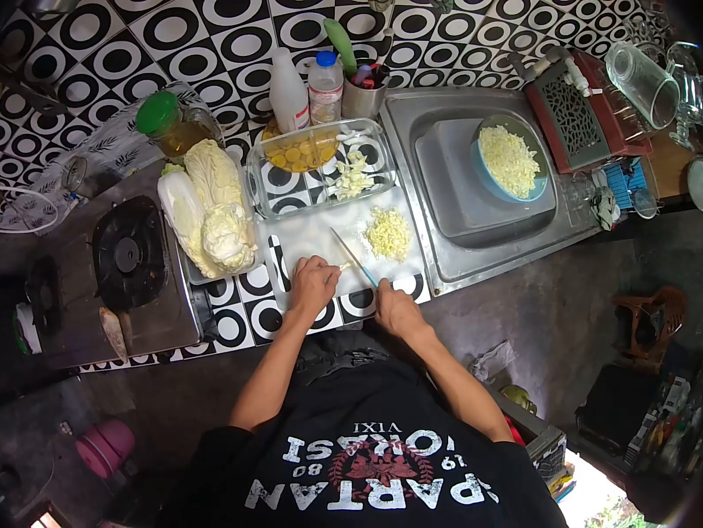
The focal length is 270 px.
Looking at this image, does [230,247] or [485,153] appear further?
[485,153]

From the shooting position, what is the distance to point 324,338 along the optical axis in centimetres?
53.9

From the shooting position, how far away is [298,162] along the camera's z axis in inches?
21.70

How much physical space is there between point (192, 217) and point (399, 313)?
1.259 feet

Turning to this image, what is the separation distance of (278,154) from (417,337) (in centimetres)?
46.4

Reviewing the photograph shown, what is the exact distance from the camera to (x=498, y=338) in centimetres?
145.8

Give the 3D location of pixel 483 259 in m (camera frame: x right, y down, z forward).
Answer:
(0.311, -0.011, 0.587)

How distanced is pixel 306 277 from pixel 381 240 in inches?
6.87

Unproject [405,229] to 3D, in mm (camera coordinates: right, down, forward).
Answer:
(114, -72, 560)

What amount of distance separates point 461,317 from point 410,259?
1.043 metres

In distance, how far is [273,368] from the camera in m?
0.392

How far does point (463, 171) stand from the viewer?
0.557m

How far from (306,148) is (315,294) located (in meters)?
0.319

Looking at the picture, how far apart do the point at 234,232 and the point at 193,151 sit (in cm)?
18.2

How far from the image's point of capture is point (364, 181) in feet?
1.804

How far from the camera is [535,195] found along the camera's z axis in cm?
49.9

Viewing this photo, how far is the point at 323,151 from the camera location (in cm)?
55.5

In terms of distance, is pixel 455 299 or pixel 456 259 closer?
pixel 456 259

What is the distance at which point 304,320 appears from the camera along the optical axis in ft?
1.517

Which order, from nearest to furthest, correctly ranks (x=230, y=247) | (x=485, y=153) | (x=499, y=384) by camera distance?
(x=230, y=247) < (x=485, y=153) < (x=499, y=384)

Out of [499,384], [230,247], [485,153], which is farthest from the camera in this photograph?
[499,384]

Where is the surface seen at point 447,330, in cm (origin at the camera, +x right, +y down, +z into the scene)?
(53.9, 37.1, 142.4)

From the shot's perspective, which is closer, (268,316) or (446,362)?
(446,362)
